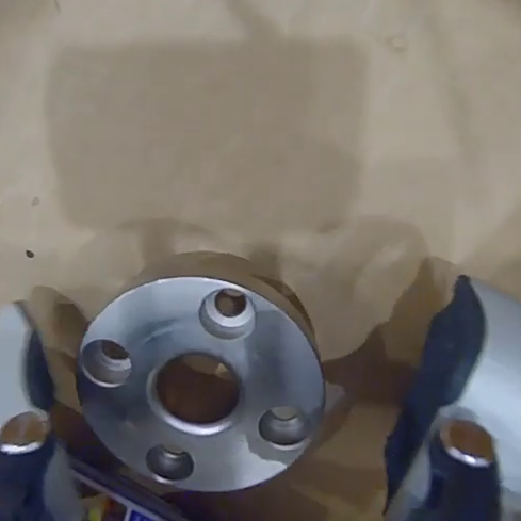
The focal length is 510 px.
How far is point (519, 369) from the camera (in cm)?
8.6
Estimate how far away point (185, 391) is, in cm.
12.2
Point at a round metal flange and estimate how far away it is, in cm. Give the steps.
Pixel: (199, 377)
Edges: (79, 392), (321, 371)
Span in pixels = sqrt((321 - 79)^2 + (392 - 371)^2) = 243 px
True span ≈ 5.4 cm
Distance = focal length * true span / span in pixels = 510 * 5.4 / 243 = 11.3 cm
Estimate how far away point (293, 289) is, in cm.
12.5
